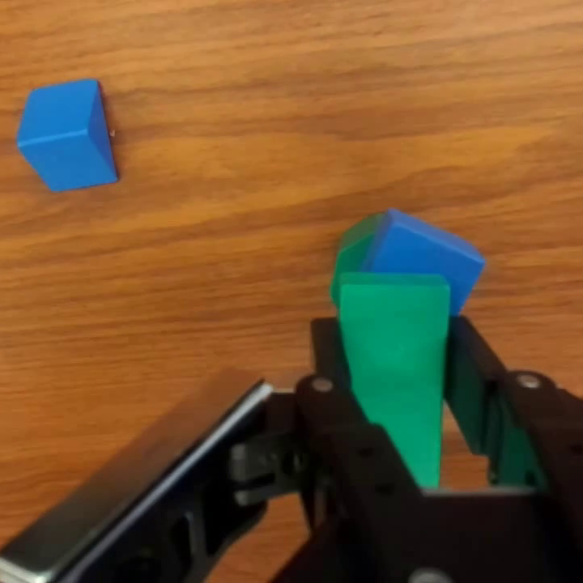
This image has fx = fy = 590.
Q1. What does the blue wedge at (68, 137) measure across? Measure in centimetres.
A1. around 3.4cm

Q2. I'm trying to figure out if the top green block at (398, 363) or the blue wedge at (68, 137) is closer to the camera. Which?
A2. the top green block

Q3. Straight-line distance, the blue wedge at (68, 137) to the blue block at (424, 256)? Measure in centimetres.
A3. around 14.0cm

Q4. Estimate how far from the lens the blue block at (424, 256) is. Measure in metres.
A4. around 0.175m

